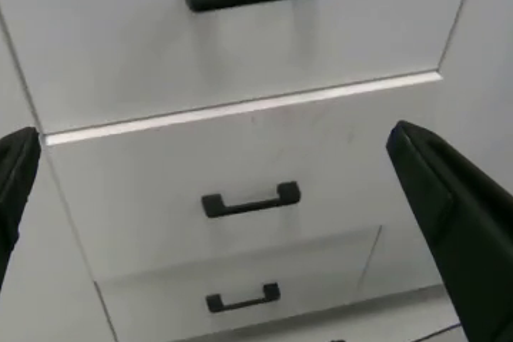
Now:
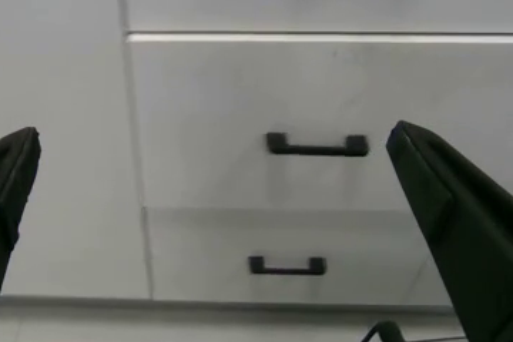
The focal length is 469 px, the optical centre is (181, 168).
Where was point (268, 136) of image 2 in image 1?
[203, 199]
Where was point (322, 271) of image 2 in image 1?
[277, 296]
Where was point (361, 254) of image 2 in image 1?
[309, 274]
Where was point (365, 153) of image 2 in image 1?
[298, 199]
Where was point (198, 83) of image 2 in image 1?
[124, 169]
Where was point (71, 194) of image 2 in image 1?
[18, 284]
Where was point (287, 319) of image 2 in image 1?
[252, 337]
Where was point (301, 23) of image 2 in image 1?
[214, 100]
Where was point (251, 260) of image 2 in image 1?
[209, 299]
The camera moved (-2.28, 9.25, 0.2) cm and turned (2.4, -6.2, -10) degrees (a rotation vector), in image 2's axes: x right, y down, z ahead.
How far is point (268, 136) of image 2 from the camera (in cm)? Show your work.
Same point in image 1: (203, 199)
Lens distortion: small
With the camera's turn undone = (203, 199) rotated by (-2.4, 6.2, 10) degrees = (247, 227)
Shift in y = 227 - 136 = 91 px
Pixels from centre = 227 - 168 = 59 px
Depth = (focal length × move down - pixels from centre × move ahead) / shift = (469 × 9.25 - 59 × 0.2) / 91 = (4338.25 - 11.8) / 91 = 4326.45 / 91 = 47.5 cm
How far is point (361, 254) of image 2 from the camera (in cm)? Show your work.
Same point in image 1: (309, 274)
Lens distortion: small
With the camera's turn undone = (309, 274) rotated by (-2.4, 6.2, 10) degrees = (344, 325)
Shift in y = 325 - 254 = 71 px
Pixels from centre = 325 - 168 = 157 px
Depth = (focal length × move down - pixels from centre × move ahead) / shift = (469 × 9.25 - 157 × 0.2) / 71 = (4338.25 - 31.4) / 71 = 4306.85 / 71 = 60.7 cm
